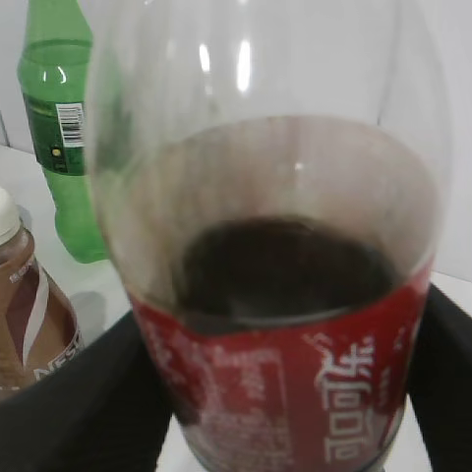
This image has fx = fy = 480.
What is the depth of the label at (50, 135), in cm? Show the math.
True size ≈ 3.6 cm
Endpoints: (31, 135), (83, 135)
Size in the image = 83 - 31 = 52 px
Depth = focal length * true size / size in the image = 480 * 3.6 / 52 = 33.2 cm
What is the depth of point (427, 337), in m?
0.101
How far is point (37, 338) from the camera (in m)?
0.245
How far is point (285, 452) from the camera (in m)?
0.084
